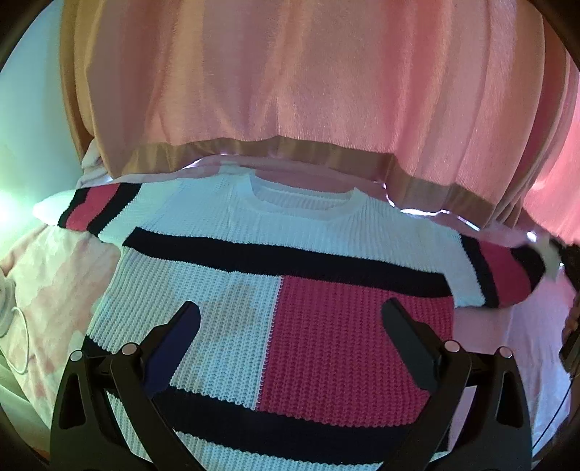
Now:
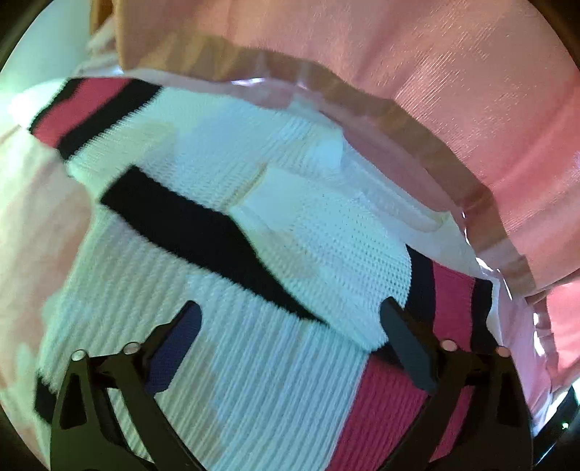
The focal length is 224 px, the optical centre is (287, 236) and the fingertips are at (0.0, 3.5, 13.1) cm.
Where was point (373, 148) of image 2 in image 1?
[282, 172]
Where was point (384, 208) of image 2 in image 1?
[289, 205]
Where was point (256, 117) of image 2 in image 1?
[197, 184]
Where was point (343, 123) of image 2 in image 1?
[259, 166]
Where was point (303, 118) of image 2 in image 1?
[225, 175]
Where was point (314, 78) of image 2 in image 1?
[227, 147]
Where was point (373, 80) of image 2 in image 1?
[256, 130]
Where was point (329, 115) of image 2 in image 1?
[248, 165]
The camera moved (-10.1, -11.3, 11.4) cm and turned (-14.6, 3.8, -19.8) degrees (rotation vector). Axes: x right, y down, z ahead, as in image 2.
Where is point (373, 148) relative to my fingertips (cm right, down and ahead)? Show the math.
Match in image 1: (282, 172)
Lens distortion: too large to triangulate
Depth by eye ≈ 29.3 cm
Right of the camera ≈ 12.6 cm
Down from the camera ≈ -12.9 cm
From the fingertips = (right, down, depth) - fingertips = (12.6, -12.9, 29.3) - (0.0, 3.5, 13.1) = (12.6, -16.4, 16.2) cm
Between the fingers? no
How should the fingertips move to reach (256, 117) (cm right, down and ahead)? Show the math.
Match in image 1: (197, 184)
Lens distortion: too large to triangulate
Depth by eye ≈ 24.0 cm
Right of the camera ≈ -3.8 cm
Down from the camera ≈ -14.3 cm
From the fingertips = (right, down, depth) - fingertips = (-3.8, -14.3, 24.0) - (0.0, 3.5, 13.1) = (-3.8, -17.8, 10.9) cm
Between the fingers? no
